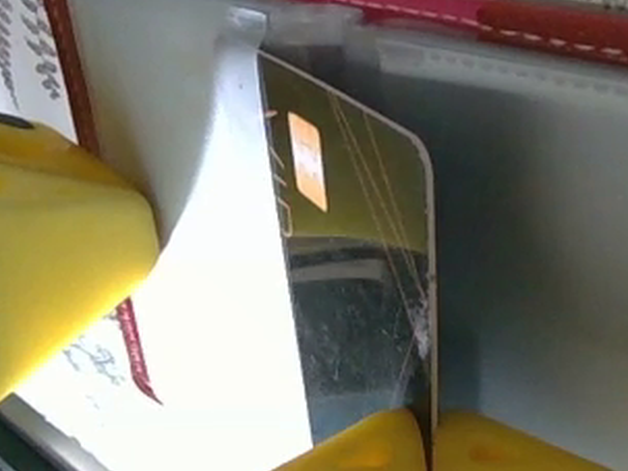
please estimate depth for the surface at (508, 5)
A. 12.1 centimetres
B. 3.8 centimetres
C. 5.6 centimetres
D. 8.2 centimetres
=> D.
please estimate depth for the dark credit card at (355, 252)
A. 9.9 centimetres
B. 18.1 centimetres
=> A.
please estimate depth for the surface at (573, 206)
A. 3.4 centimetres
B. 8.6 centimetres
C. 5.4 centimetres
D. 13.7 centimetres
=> B.
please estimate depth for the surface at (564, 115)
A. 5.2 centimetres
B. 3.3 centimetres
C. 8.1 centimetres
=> C.
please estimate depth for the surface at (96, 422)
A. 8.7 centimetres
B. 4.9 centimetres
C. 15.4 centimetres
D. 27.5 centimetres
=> D.
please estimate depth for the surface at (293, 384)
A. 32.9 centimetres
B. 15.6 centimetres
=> B.
